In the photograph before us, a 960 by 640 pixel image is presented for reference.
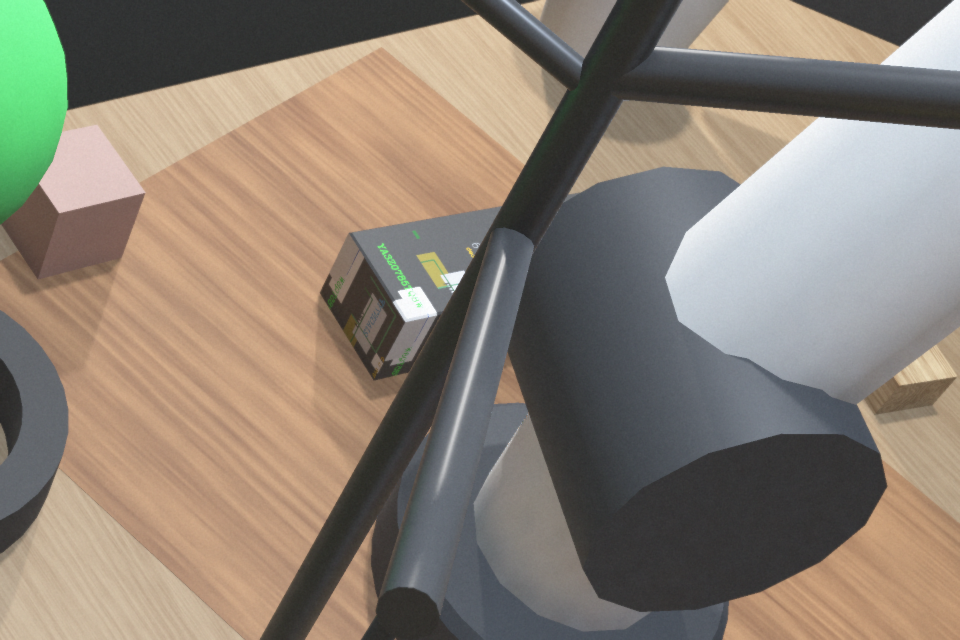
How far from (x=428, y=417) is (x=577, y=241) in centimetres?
21.2

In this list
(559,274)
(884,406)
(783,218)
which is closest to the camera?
(783,218)

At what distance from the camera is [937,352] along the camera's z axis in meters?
0.824

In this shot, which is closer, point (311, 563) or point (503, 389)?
point (311, 563)

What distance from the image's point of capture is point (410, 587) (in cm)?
23.8

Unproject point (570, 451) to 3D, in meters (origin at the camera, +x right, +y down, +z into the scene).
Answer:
(0.027, 0.039, 0.556)

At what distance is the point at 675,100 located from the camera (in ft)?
1.017

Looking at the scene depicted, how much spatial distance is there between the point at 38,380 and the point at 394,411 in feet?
0.910

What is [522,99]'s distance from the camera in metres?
0.865

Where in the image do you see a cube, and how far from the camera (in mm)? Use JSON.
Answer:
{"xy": [77, 207], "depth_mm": 662}

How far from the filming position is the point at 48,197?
2.165 ft

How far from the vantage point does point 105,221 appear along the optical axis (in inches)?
26.71

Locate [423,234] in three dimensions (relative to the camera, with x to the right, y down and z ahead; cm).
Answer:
(-2.2, -3.3, 72.1)

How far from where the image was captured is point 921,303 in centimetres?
52.3

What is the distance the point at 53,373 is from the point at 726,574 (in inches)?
9.17

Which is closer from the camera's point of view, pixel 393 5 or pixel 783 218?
pixel 783 218

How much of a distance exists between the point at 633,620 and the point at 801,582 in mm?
123

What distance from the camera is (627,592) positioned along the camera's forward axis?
57.6 centimetres
